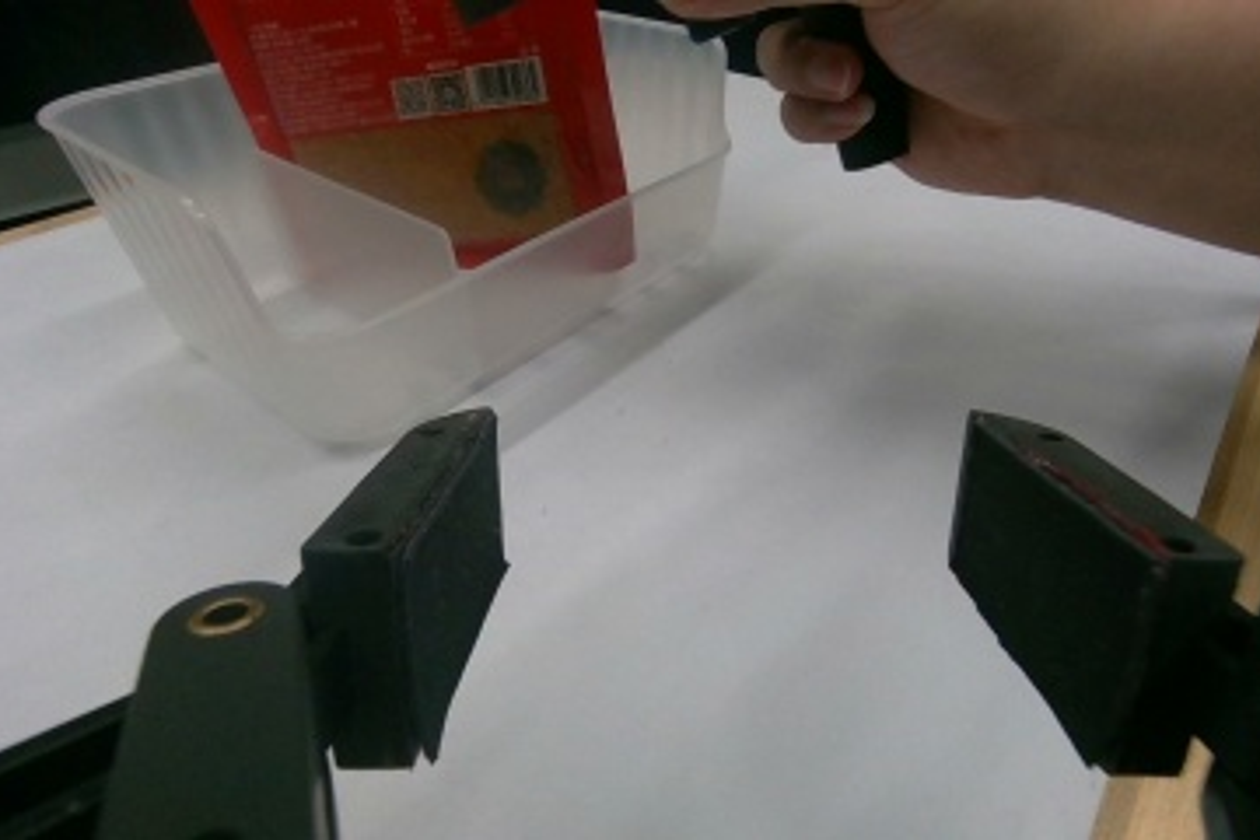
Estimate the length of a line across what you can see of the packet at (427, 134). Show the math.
Real size: about 14.2 cm
Endpoints: (253, 134), (614, 134)
Size in the image = 614 - 253 = 361 px
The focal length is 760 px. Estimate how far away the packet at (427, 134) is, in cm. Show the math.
Distance = focal length * real size / size in the image = 760 * 14.2 / 361 = 29.9 cm
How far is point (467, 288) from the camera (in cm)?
25.2
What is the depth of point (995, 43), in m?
0.194
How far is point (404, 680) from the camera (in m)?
0.069
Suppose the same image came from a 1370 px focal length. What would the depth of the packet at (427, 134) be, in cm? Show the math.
Distance = focal length * real size / size in the image = 1370 * 14.2 / 361 = 53.9 cm
